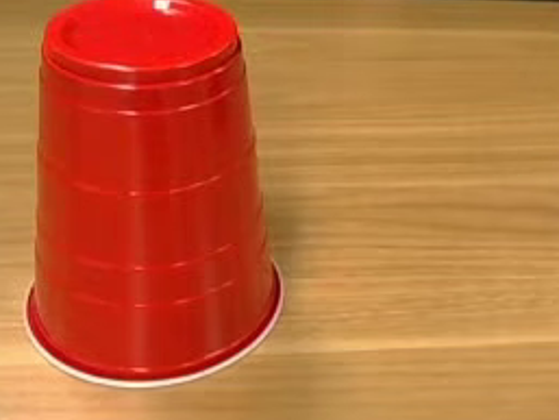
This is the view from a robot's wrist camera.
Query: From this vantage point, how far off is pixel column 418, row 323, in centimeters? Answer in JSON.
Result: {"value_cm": 33}
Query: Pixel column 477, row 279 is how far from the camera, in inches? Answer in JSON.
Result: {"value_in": 14}
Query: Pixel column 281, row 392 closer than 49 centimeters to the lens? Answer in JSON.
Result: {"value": true}
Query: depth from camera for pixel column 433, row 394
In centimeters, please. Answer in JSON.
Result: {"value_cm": 30}
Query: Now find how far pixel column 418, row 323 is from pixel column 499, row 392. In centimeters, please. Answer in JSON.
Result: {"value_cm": 4}
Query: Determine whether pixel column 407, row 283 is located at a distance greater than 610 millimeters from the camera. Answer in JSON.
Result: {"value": false}
